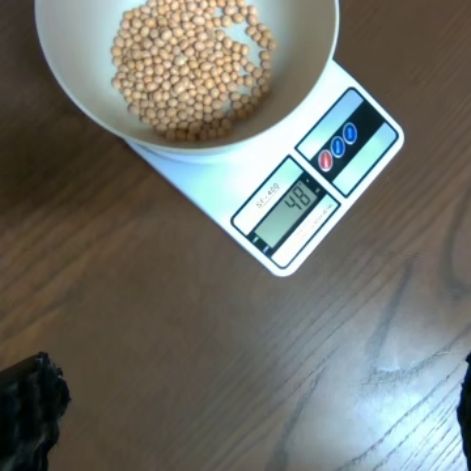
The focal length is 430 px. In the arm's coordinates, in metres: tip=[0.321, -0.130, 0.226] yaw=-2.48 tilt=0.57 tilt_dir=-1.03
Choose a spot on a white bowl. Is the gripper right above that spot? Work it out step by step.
White bowl: pixel (77, 24)
Going straight down, the gripper lands at: (239, 313)
Gap right in the picture ≈ -0.102 m
Gap up in the picture ≈ 0.177 m
Picture right, in the arm's axes = (cos(yaw), sin(yaw)) = (cos(-2.48), sin(-2.48)) = (-0.789, -0.614)
Picture up, in the arm's axes = (-sin(yaw), cos(yaw)) = (0.614, -0.789)
Move = gap right × picture right + gap up × picture up = -0.102 × (-0.789, -0.614) + 0.177 × (0.614, -0.789) = (0.189, -0.077) m
Goal = tip + move = (0.321, -0.130) + (0.189, -0.077) = (0.510, -0.207) m
Distance to move = √(0.189² + (-0.077)²) = 0.204 m
Lined up (within 0.02 m)? 0.204 ≥ 0.02, so no
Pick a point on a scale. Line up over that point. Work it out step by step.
Scale: pixel (279, 194)
Going straight down, the gripper lands at: (239, 313)
Gap right in the picture ≈ 0.027 m
Gap up in the picture ≈ 0.089 m
Picture right, in the arm's axes = (cos(yaw), sin(yaw)) = (cos(-2.48), sin(-2.48)) = (-0.789, -0.614)
Picture up, in the arm's axes = (-sin(yaw), cos(yaw)) = (0.614, -0.789)
Move = gap right × picture right + gap up × picture up = 0.027 × (-0.789, -0.614) + 0.089 × (0.614, -0.789) = (0.033, -0.087) m
Goal = tip + move = (0.321, -0.130) + (0.033, -0.087) = (0.354, -0.217) m
Distance to move = √(0.033² + (-0.087)²) = 0.093 m
Lined up before moving (within 0.02 m)? 0.093 ≥ 0.02, so no
